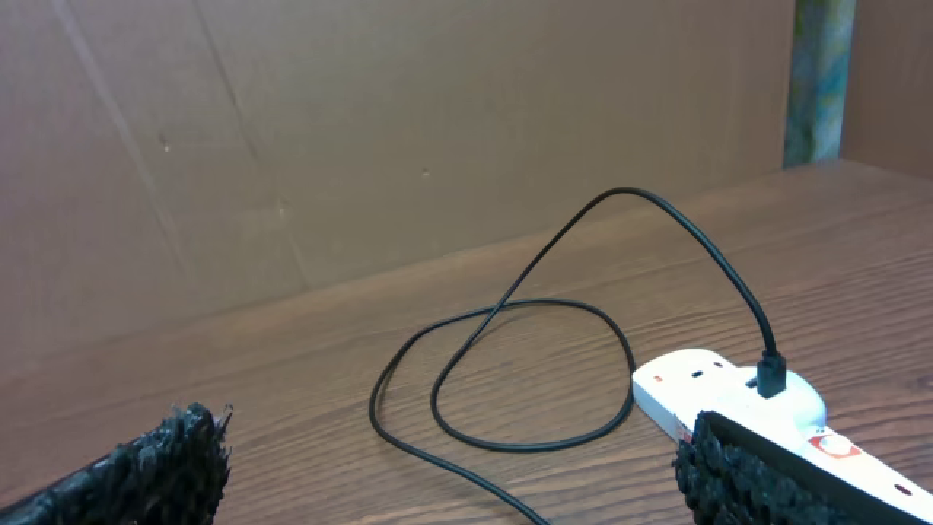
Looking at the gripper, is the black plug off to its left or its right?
My answer: right.

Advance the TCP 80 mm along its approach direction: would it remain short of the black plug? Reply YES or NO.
YES

